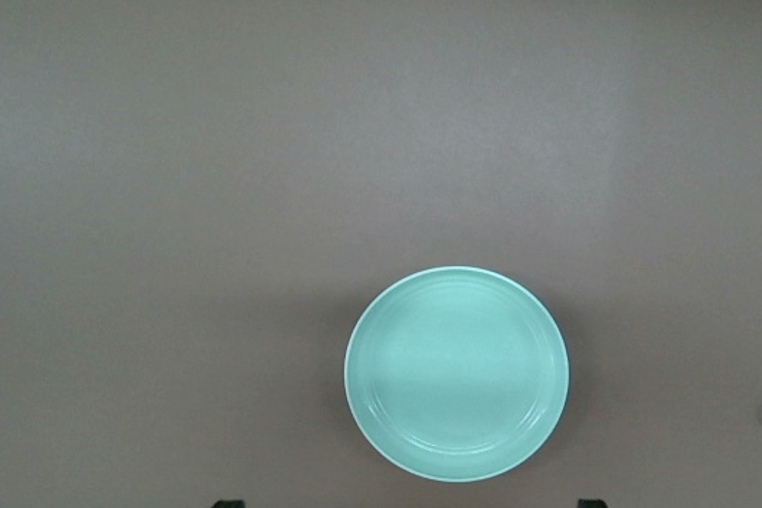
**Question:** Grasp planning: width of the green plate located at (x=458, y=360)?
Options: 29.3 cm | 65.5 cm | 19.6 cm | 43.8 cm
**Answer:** 19.6 cm

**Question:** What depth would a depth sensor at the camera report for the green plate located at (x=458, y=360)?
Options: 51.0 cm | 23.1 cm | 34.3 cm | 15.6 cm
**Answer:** 51.0 cm

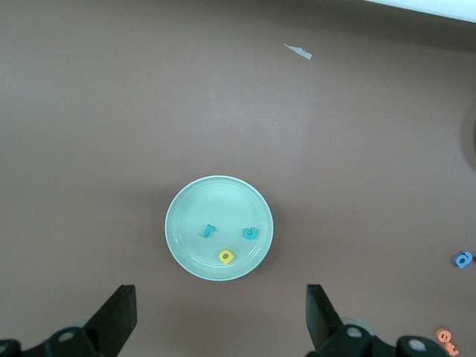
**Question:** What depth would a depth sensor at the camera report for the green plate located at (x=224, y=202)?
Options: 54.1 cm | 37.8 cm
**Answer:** 54.1 cm

